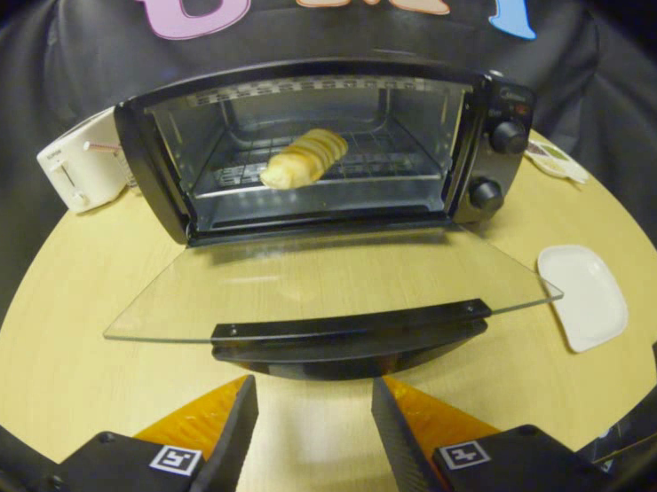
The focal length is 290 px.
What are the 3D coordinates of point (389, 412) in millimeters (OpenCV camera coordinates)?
(27, 80, 103)

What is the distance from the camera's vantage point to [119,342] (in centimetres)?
22.4

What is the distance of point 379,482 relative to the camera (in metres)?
0.145

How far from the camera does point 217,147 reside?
0.330 meters

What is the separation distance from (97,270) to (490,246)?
486mm

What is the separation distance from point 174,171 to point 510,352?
35.8 centimetres

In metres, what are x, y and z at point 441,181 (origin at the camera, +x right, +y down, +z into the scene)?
(0.115, -0.077, 0.274)

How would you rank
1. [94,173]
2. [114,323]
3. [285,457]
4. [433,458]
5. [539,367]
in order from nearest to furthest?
[433,458] < [285,457] < [539,367] < [114,323] < [94,173]

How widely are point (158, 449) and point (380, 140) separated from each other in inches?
16.95

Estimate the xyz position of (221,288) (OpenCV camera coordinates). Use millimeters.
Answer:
(-103, 46, 264)

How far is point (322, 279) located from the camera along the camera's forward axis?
0.270 metres

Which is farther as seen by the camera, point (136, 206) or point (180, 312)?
point (136, 206)

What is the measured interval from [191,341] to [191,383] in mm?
44

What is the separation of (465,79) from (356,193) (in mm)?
179

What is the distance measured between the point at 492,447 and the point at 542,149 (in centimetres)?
70.3

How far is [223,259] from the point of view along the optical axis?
0.934 feet

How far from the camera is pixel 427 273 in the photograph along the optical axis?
10.85 inches

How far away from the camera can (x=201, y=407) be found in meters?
0.098

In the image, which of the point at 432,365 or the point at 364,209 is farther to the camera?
the point at 364,209

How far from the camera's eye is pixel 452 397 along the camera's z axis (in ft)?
0.635

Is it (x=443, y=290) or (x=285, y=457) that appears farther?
(x=443, y=290)

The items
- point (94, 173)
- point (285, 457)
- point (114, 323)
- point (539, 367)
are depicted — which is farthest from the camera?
point (94, 173)

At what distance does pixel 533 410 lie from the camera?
0.173 meters
